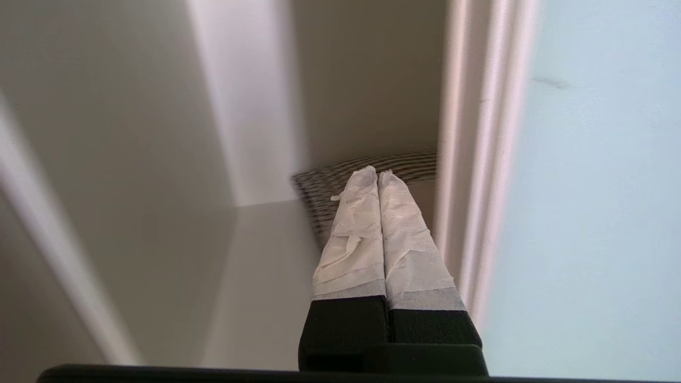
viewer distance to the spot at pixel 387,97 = 663 millimetres.
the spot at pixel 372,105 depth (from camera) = 666 millimetres.
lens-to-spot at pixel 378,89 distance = 657 millimetres.
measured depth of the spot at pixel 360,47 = 626 millimetres.
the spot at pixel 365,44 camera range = 624 millimetres.
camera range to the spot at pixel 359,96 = 650 millimetres.
